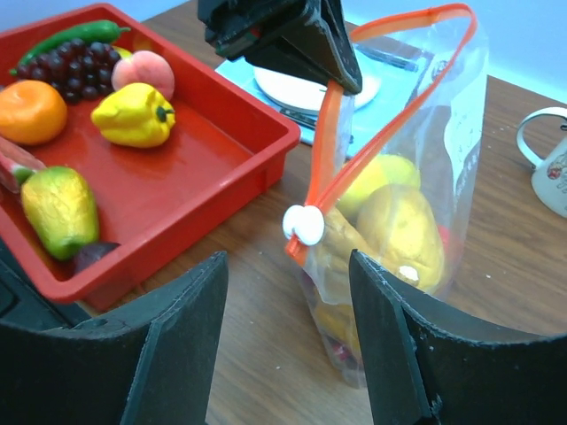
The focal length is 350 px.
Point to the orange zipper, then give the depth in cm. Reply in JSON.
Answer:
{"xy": [323, 147], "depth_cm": 18.7}

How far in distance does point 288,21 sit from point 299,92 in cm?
39.4

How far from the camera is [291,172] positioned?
459mm

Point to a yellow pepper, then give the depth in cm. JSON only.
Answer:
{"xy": [133, 115], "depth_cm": 41.2}

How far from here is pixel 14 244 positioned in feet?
0.94

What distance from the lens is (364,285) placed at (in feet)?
0.39

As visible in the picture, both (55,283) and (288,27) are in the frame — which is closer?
(288,27)

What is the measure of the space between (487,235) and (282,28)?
36.3 centimetres

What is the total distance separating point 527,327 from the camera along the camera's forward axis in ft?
1.15

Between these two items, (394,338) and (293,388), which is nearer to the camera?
(394,338)

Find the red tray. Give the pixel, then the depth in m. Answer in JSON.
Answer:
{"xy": [200, 209], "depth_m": 0.332}

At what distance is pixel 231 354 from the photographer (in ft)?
1.05

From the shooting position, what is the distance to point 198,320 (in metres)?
0.10

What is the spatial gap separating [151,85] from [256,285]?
1.010 ft

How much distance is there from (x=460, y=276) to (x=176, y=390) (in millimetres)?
367

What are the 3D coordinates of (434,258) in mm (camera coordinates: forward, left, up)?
(227, -94, -26)

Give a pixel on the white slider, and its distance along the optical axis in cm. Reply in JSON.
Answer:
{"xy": [304, 224], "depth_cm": 13.1}

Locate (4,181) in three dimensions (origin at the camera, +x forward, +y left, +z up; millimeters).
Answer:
(365, 303, 38)

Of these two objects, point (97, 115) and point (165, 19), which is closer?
point (97, 115)

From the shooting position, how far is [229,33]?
17.5cm

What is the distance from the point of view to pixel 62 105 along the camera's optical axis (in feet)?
1.48
